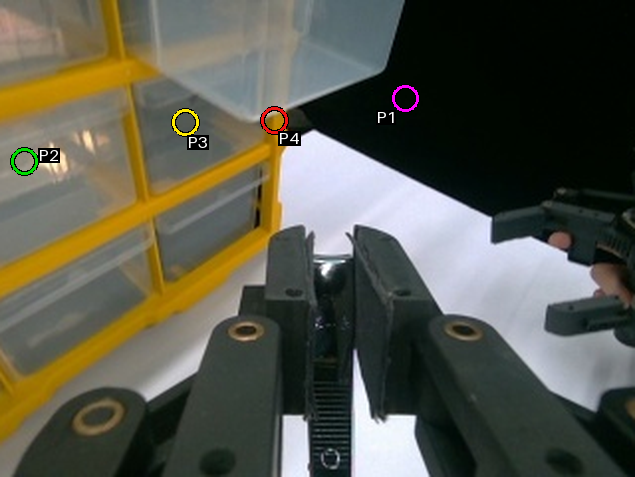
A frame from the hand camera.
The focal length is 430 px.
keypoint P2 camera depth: 8.1 inches
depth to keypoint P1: 48.7 inches
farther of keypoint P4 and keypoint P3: keypoint P4
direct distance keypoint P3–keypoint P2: 4.0 inches
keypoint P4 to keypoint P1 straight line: 38.5 inches
